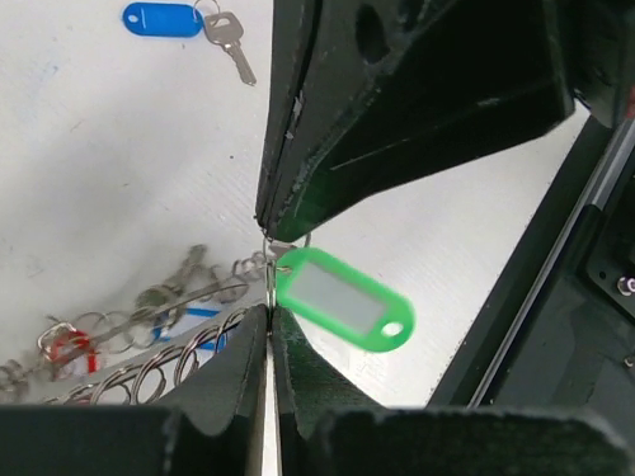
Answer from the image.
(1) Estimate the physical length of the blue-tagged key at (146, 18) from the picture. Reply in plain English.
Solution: In real life, the blue-tagged key at (146, 18) is about 4.8 centimetres long.
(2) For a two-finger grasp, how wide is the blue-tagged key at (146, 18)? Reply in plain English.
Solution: A grasp on the blue-tagged key at (146, 18) requires a jaw opening of about 2.1 centimetres.
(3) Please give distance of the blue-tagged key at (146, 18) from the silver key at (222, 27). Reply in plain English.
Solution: The silver key at (222, 27) lies at a distance from the blue-tagged key at (146, 18) of about 4.8 centimetres.
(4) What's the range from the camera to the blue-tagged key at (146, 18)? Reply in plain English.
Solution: Seen from the camera, the blue-tagged key at (146, 18) lies at a depth of 30.3 centimetres.
